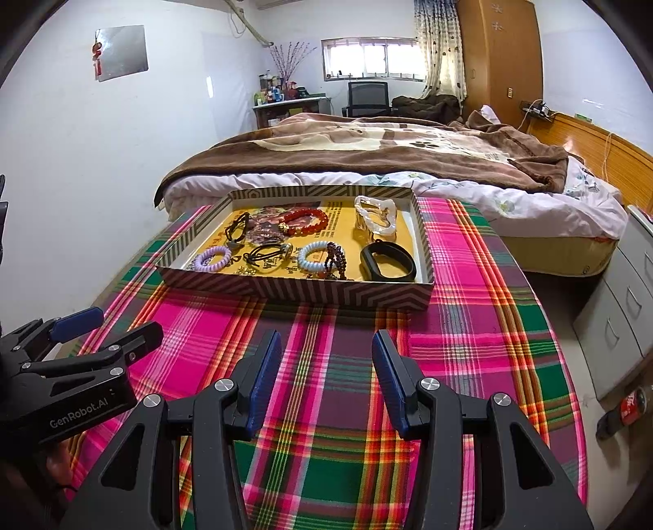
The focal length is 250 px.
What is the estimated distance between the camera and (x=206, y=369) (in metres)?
0.198

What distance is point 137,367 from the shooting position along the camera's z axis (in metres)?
0.195

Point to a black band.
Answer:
[388,261]

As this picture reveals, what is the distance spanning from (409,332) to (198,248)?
0.320 meters

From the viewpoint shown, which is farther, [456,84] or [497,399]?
[456,84]

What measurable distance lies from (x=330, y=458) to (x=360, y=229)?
0.281 meters

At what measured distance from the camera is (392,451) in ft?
0.446

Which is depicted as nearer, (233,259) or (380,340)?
(380,340)

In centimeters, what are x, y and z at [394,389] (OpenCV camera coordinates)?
(2.5, 4.1, 7.9)

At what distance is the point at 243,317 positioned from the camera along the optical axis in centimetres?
24.4

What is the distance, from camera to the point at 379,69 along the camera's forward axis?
205.8cm

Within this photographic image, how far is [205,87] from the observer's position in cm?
145.1

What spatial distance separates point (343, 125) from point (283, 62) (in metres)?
1.840

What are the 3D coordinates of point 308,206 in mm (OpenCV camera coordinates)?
(-28, -115, 418)

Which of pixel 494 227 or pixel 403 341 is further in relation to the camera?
pixel 494 227

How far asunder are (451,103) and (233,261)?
2648 millimetres

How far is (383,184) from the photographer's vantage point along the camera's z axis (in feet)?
2.073

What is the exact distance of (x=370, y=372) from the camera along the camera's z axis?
0.618 feet
